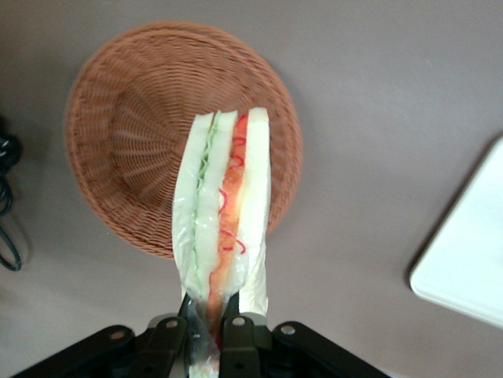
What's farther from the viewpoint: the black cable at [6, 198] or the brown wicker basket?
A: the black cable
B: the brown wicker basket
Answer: A: the black cable
